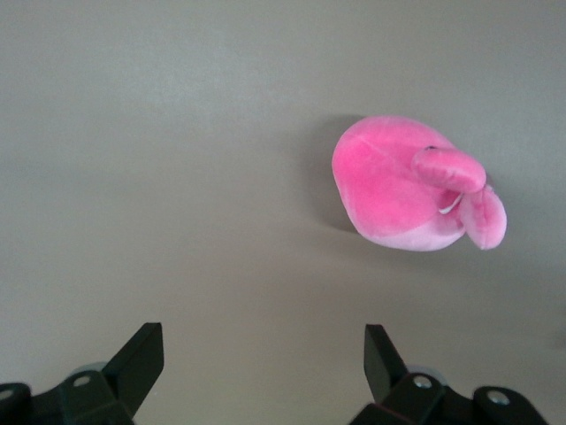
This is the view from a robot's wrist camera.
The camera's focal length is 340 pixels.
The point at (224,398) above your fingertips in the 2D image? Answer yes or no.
No.
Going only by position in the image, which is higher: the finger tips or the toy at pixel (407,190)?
The toy at pixel (407,190) is higher in the image.
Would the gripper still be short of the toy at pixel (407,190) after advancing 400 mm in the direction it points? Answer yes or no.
No.
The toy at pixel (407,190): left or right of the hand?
With the gripper as reference, the toy at pixel (407,190) sits to the right.
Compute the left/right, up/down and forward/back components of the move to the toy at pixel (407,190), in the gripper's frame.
In the end effector's own frame, reaching the toy at pixel (407,190) takes a move of 128 mm to the right, 72 mm up and 176 mm forward.
